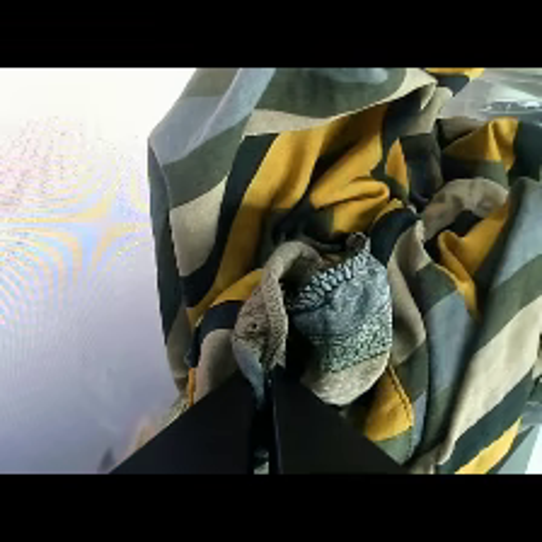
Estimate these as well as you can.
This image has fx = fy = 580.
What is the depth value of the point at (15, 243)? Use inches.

around 7.4 in

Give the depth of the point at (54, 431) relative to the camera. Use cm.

around 22.4 cm

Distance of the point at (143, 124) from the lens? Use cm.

around 21.5 cm

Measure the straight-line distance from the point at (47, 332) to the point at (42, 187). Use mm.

around 53 mm

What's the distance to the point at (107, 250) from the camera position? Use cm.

around 21.9 cm

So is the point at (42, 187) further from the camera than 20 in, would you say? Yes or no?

no

